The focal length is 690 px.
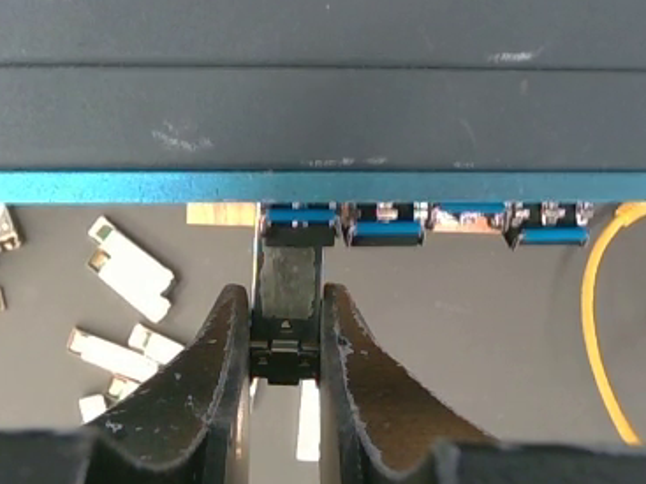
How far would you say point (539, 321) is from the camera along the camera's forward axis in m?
0.419

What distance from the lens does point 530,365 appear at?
16.56 inches

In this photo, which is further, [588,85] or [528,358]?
[528,358]

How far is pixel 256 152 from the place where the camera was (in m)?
0.103

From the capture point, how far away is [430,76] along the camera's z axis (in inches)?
4.08

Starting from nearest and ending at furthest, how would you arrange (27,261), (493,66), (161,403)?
(161,403) → (493,66) → (27,261)

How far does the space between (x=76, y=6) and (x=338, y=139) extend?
43mm

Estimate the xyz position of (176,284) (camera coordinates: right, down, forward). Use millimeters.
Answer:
(-86, 25, 406)

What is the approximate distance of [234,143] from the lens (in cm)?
10.3

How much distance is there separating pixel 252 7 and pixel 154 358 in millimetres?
333

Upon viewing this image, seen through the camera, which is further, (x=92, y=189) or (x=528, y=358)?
(x=528, y=358)

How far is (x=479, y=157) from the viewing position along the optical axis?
10.6 cm

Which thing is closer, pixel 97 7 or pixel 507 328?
pixel 97 7

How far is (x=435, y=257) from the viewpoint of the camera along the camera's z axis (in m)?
0.411

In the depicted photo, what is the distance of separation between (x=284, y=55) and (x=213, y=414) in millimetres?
53

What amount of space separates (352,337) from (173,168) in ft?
0.125

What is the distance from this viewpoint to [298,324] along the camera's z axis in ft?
0.434

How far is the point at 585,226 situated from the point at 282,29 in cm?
6.1

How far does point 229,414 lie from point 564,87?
69 mm

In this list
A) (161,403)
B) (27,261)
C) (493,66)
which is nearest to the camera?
(161,403)

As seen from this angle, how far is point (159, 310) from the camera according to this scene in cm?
40.1

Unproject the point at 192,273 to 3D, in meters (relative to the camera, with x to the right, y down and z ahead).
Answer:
(-0.077, 0.018, 0.406)

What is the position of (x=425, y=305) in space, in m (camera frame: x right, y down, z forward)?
(0.060, 0.037, 0.414)
